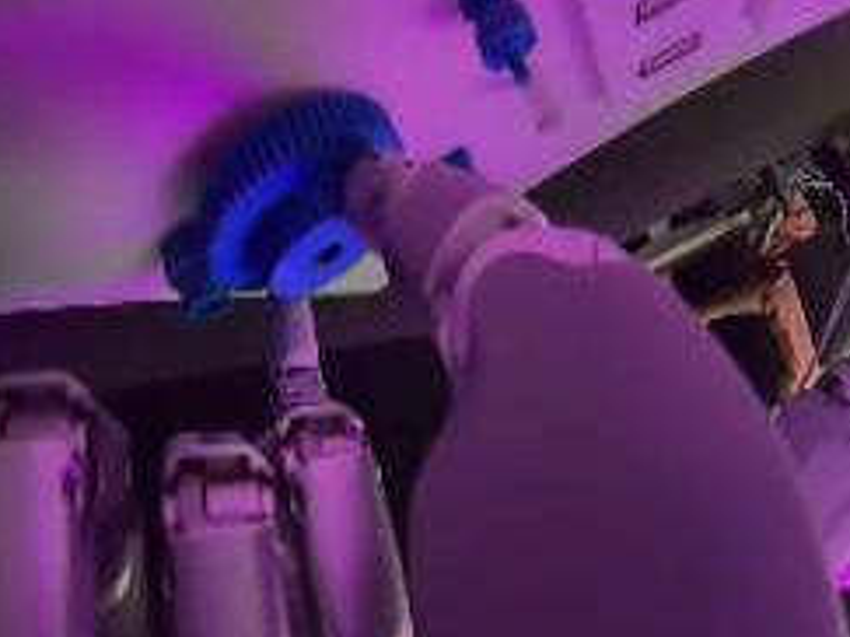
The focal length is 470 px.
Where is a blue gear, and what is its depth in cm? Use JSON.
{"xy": [271, 215], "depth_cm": 12.7}
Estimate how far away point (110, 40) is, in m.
0.066
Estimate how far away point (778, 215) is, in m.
0.982
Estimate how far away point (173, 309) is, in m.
0.190
